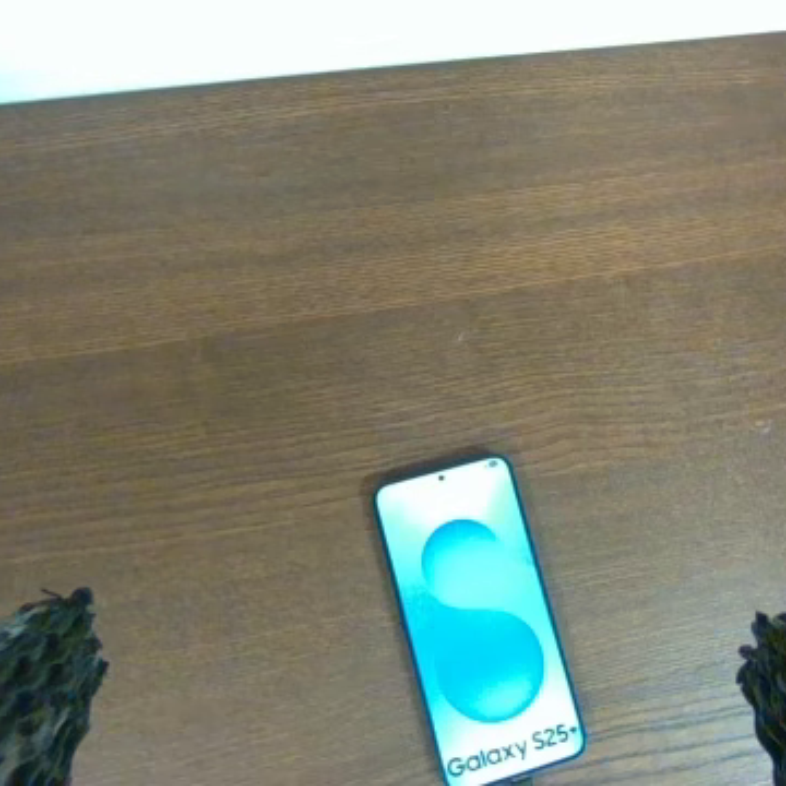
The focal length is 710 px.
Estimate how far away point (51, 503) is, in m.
0.357
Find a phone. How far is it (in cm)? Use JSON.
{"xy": [466, 570], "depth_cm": 36.6}
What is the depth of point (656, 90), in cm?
44.1
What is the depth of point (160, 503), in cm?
36.3
